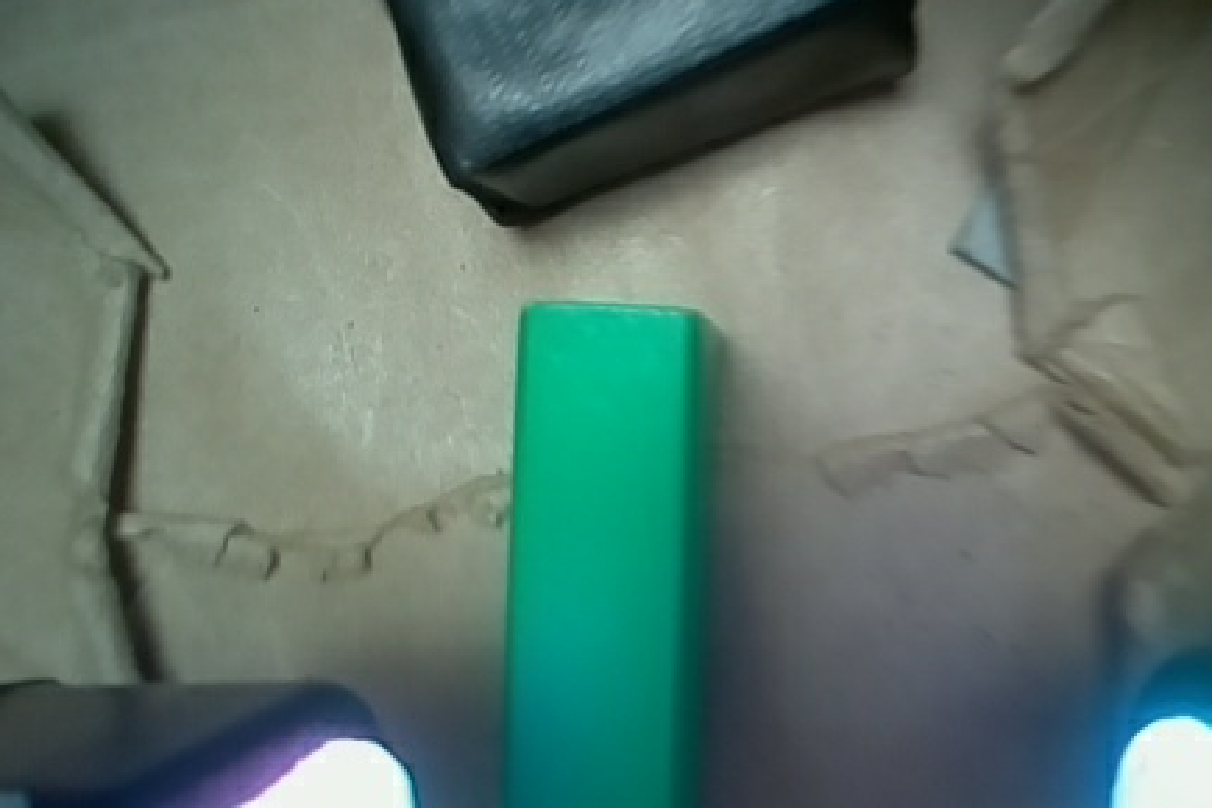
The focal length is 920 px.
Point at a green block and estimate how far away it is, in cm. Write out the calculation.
Position in the image: (608, 603)
Endpoints: (508, 664), (698, 672)
Apparent size = sqrt((698 - 508)^2 + (672 - 664)^2) = 190 px
Physical size ≈ 1.6 cm
Distance = focal length * physical size / apparent size = 920 * 1.6 / 190 = 7.7 cm
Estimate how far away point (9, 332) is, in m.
0.10
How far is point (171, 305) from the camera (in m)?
0.10
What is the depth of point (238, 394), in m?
0.10
